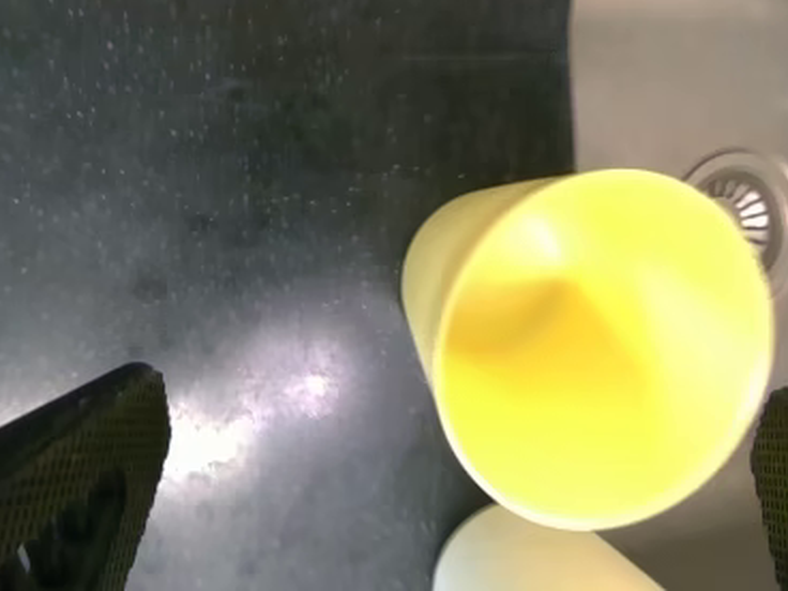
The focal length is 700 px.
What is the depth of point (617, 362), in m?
0.190
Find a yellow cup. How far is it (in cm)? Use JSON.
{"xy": [604, 433], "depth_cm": 17.5}
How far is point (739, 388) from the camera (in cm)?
15.7
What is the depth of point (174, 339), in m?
0.193
